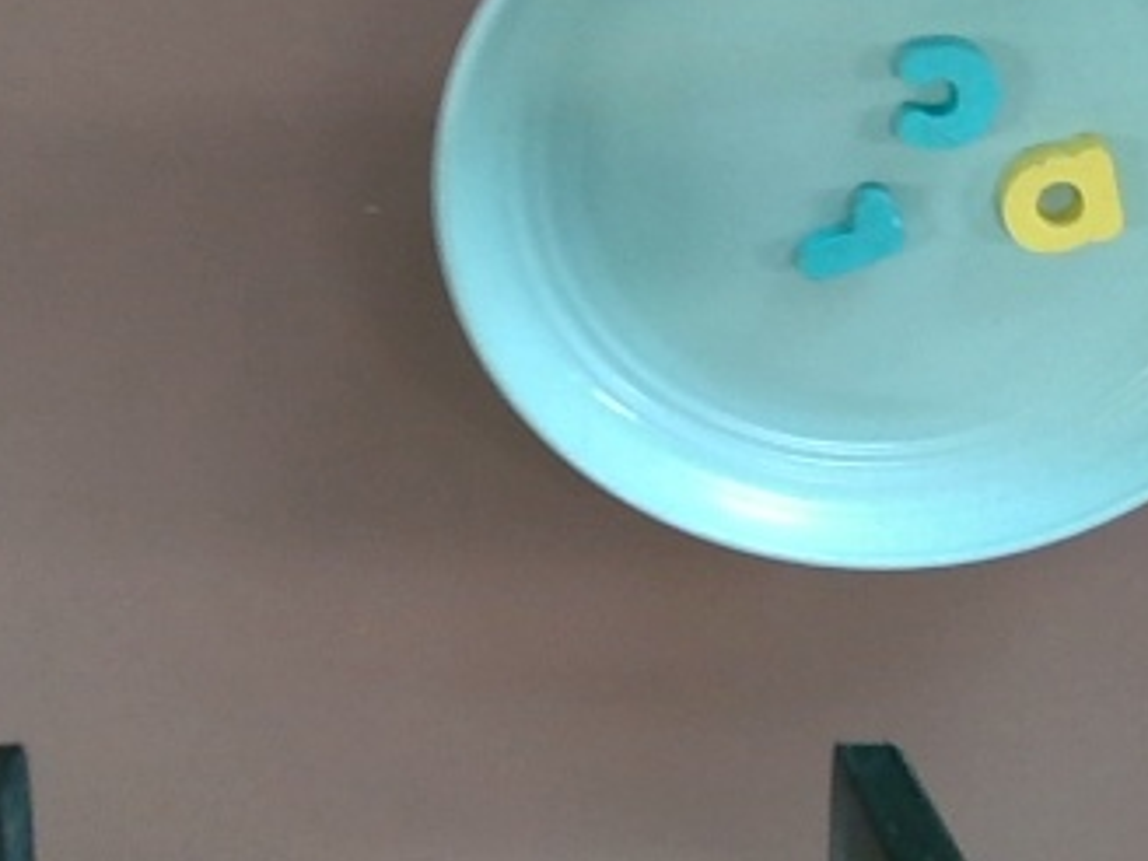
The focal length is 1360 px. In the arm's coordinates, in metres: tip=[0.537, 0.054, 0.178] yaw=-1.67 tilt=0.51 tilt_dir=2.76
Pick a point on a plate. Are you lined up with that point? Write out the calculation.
Plate: pixel (908, 155)
Going straight down, the gripper lands at: (587, 119)
Offset right in the image ≈ 0.072 m
Offset up in the image ≈ -0.006 m
Image right, in the arm's axes = (cos(yaw), sin(yaw)) = (cos(-1.67), sin(-1.67)) = (-0.099, -0.995)
Image up, in the arm's axes = (-sin(yaw), cos(yaw)) = (0.995, -0.099)
Move = offset right * image right + offset up * image up = 0.072 * (-0.099, -0.995) + (-0.006) * (0.995, -0.099) = (-0.013, -0.071) m
Target = tip + move = (0.537, 0.054) + (-0.013, -0.071) = (0.524, -0.017) m
Distance to move = sqrt((-0.013)^2 + (-0.071)^2) = 0.072 m
Lined up (within 0.02 m)? 0.072 >= 0.02, so no
